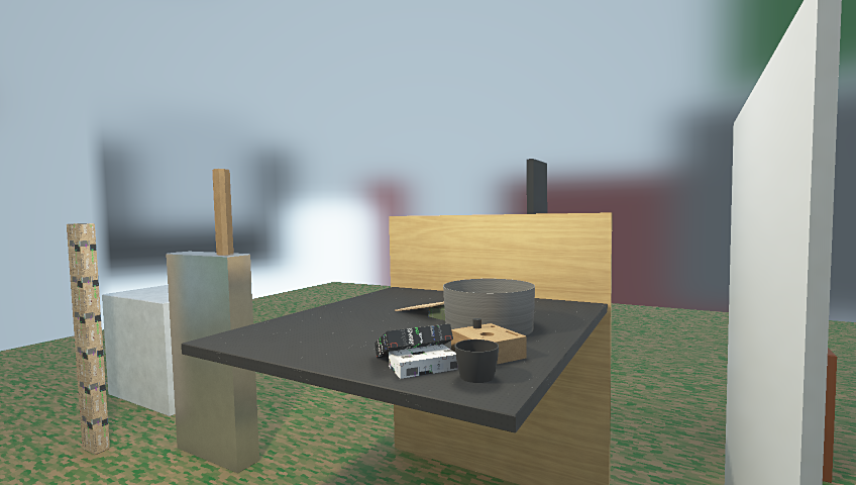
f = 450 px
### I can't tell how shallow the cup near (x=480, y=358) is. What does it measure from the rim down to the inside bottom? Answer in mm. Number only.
60

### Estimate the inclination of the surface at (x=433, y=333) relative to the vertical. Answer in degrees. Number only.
27

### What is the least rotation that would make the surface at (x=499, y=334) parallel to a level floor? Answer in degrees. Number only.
0

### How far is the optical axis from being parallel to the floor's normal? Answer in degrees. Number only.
86

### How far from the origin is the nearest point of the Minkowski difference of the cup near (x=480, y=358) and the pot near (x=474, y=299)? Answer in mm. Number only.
212

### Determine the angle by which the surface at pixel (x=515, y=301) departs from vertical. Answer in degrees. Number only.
3

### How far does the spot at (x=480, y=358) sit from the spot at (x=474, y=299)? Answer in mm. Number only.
304

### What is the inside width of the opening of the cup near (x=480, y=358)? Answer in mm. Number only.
82

